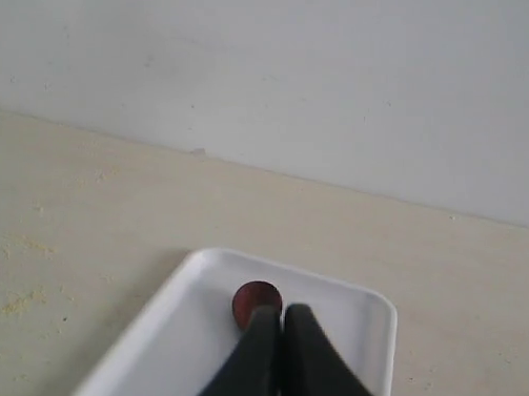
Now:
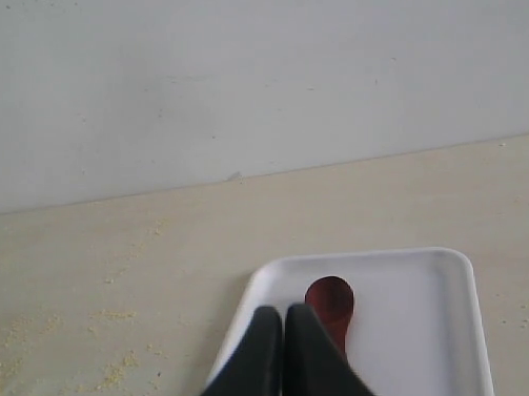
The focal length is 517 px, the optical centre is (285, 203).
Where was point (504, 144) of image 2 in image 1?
[453, 218]
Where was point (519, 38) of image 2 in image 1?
[502, 130]
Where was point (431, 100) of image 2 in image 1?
[407, 154]
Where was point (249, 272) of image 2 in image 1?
[185, 251]
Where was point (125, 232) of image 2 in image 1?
[70, 165]
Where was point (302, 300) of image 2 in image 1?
[232, 296]
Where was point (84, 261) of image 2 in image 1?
[17, 178]
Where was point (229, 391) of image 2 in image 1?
on the gripper
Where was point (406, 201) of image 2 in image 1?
[354, 237]
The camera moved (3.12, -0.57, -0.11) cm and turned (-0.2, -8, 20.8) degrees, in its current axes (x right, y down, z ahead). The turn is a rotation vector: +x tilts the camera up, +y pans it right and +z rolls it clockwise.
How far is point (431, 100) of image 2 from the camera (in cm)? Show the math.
Match in image 1: (407, 154)
Lens distortion: small
Without the rotation = (407, 154) rotated by (0.2, 8, -20.8) degrees = (457, 95)
Shift in x = 457 - 431 = 26 px
Pixels from centre = 457 - 285 = 172 px
Depth = (focal length * move right - pixels from centre * move ahead) / shift = (517 * 3.12 - 172 * (-0.11)) / 26 = (1613.04 - (-18.92)) / 26 = 1631.96 / 26 = 62.8 cm
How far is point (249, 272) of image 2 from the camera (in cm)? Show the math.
Match in image 1: (185, 251)
Lens distortion: small
Without the rotation = (185, 251) rotated by (0.2, 8, -20.8) degrees = (280, 268)
Shift in x = 280 - 249 = 31 px
Pixels from centre = 280 - 285 = -5 px
Depth = (focal length * move right - pixels from centre * move ahead) / shift = (517 * 3.12 - (-5) * (-0.11)) / 31 = (1613.04 - 0.55) / 31 = 1612.49 / 31 = 52.0 cm
